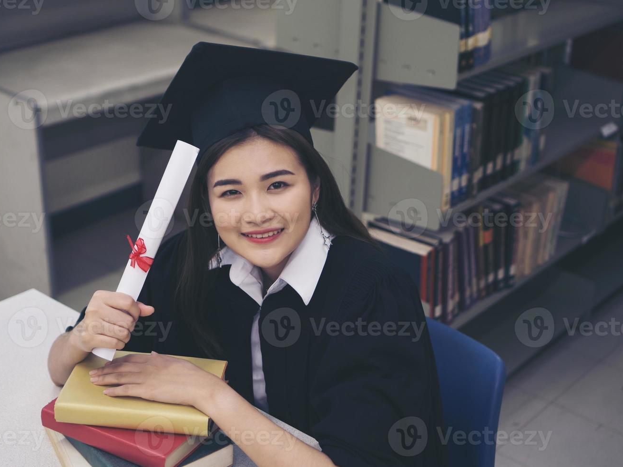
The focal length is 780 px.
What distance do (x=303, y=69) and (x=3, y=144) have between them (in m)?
1.76

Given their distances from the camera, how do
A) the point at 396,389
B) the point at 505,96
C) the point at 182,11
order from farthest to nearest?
1. the point at 182,11
2. the point at 505,96
3. the point at 396,389

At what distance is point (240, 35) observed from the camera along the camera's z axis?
342cm

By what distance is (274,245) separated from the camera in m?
1.41

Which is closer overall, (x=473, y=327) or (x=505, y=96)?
(x=505, y=96)

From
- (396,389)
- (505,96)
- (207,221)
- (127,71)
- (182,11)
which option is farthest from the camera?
(182,11)

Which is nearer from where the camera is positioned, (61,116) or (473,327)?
(61,116)

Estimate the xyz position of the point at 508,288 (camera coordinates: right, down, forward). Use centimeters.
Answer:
(73, 20, 289)

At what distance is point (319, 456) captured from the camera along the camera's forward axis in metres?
1.22

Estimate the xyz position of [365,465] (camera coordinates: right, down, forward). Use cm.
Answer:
(8, 36, 122)

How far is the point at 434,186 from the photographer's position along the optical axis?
2.29 meters

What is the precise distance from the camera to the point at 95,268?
3.47m

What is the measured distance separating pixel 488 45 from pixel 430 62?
0.85 ft

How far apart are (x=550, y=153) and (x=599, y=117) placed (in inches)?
18.6

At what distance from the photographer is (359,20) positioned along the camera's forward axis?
2158mm

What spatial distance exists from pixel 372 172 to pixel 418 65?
37 centimetres

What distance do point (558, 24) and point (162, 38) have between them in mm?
1649

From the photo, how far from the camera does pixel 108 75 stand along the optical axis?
2922 mm

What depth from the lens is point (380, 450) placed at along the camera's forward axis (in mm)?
1244

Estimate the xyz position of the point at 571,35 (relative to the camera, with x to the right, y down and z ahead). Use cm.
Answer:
(90, -68, 271)

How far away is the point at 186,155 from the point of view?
121cm

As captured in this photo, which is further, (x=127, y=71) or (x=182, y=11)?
(x=182, y=11)

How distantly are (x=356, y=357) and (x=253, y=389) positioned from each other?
1.05ft
